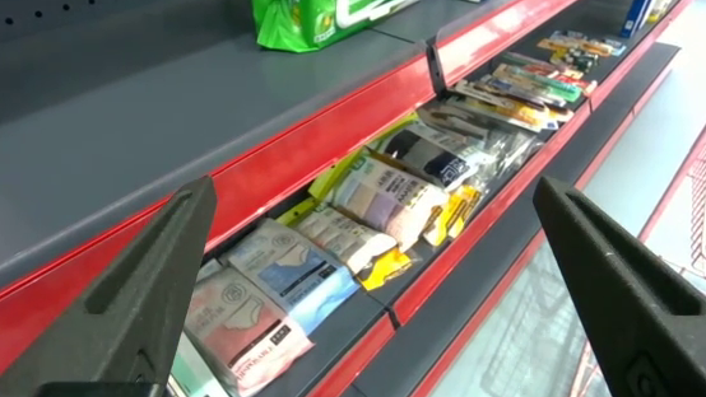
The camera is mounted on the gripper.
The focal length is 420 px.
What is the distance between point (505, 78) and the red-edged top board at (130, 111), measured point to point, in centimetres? 110.6 centimetres
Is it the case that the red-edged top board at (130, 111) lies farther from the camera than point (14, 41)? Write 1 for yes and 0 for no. 0
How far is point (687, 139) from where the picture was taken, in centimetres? 188.3 centimetres
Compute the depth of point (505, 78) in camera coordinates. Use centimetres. 119.2 centimetres
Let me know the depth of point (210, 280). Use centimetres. 66.5 centimetres
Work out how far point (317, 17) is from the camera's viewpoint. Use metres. 0.349 metres
